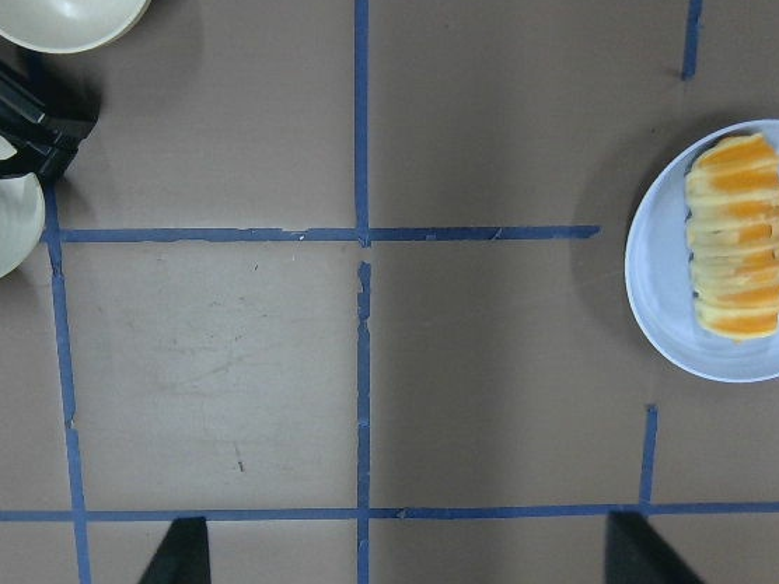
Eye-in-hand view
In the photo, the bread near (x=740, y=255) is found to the right of the gripper.
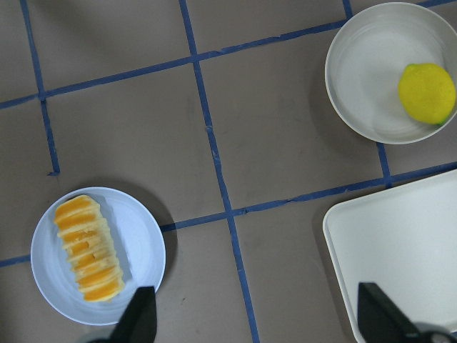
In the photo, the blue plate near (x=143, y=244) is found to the left of the gripper.
